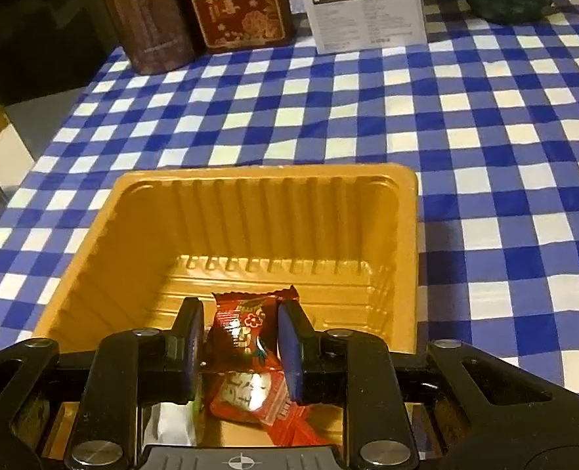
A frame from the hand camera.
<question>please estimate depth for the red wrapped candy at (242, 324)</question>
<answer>13.5 centimeters.</answer>
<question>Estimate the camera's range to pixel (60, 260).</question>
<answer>39.7 centimeters.</answer>
